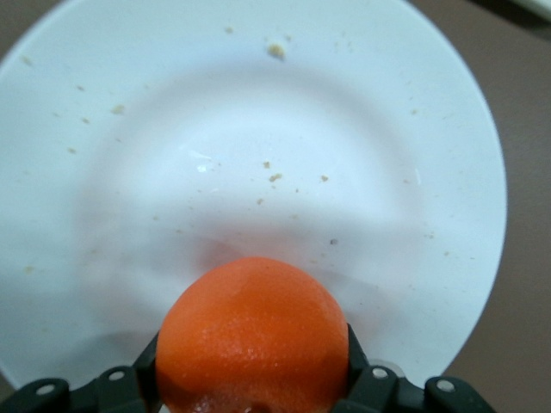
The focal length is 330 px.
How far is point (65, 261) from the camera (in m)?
0.143
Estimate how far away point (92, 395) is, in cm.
10.5
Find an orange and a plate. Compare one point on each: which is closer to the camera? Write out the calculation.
Orange: pixel (253, 342), depth ≈ 10.7 cm
Plate: pixel (182, 138), depth ≈ 14.4 cm
Comparison: 10.7 < 14.4
Closer to the camera: orange
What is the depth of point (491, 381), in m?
0.224
